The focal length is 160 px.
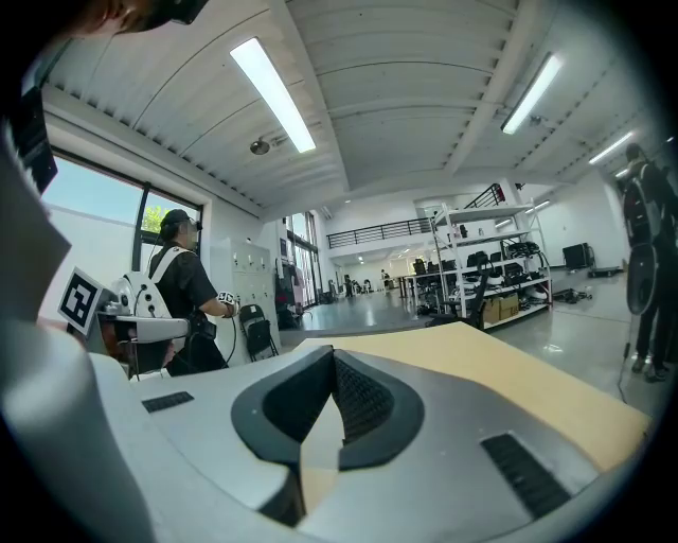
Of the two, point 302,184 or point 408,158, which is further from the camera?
point 302,184

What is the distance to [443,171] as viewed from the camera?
231.7 cm

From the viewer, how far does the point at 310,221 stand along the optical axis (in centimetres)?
476.8

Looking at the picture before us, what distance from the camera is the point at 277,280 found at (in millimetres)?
3135

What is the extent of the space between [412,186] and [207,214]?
3.33m

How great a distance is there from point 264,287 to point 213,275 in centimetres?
74.7

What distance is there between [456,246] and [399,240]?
112.72 inches

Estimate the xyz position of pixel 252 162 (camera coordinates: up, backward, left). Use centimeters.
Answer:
(145.2, -178.0, 113.8)

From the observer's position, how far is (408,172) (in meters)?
2.44

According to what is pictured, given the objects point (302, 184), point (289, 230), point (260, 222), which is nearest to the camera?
point (302, 184)

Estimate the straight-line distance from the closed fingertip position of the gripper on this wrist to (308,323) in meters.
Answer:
3.24

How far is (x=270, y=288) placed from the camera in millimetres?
2454

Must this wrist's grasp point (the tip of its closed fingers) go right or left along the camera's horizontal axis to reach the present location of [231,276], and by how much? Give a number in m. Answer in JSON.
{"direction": "left", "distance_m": 1.261}

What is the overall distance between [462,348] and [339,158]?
7.317 ft

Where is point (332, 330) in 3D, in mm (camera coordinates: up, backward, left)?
(-1032, -2658, 84)

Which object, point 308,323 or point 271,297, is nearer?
point 271,297

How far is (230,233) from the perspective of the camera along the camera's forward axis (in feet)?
7.40

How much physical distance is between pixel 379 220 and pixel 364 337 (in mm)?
4504

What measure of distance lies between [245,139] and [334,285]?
13.435 ft

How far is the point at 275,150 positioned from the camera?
165.9 centimetres

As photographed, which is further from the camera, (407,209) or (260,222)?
(407,209)

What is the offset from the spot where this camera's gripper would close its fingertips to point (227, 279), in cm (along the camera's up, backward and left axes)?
(-5.8, -163.2, 133.5)

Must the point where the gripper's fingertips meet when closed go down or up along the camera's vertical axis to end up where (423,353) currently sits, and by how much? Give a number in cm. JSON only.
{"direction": "down", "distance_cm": 29.8}

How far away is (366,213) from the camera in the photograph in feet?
15.82

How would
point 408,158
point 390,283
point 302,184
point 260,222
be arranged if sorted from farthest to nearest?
point 390,283, point 260,222, point 302,184, point 408,158

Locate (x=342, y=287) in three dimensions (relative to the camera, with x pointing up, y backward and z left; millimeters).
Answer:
(-565, -5112, -182)

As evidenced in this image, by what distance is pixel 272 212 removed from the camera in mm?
2981
